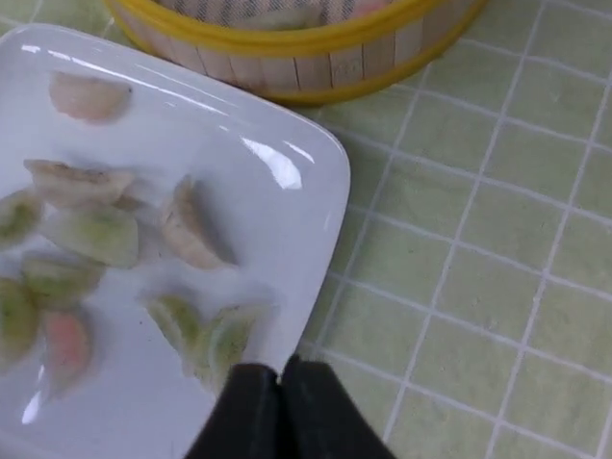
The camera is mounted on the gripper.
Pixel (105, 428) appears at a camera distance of 17.5 in.
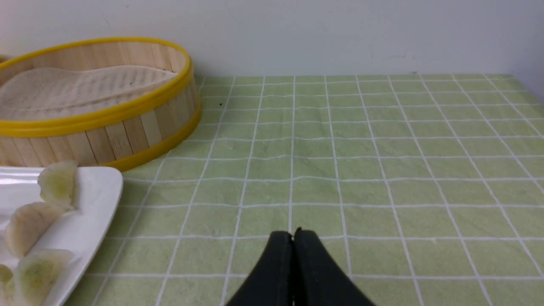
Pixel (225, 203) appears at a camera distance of 14.5 in.
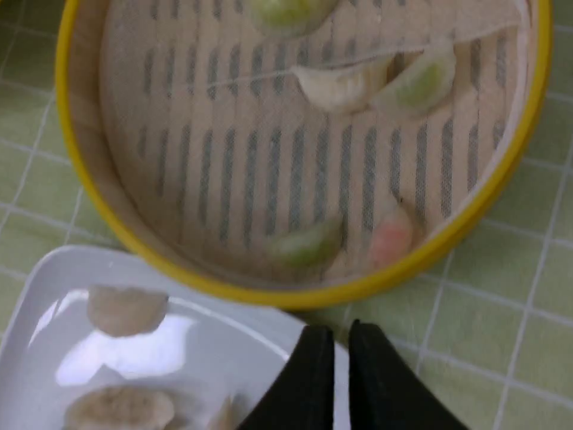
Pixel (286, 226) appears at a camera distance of 12.0 in.
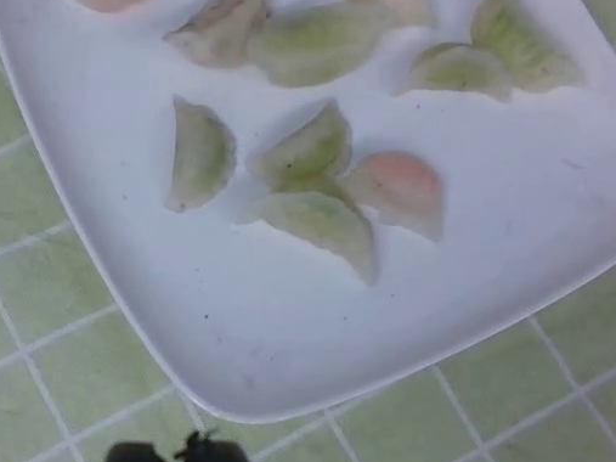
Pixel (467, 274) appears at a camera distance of 18.1 in.
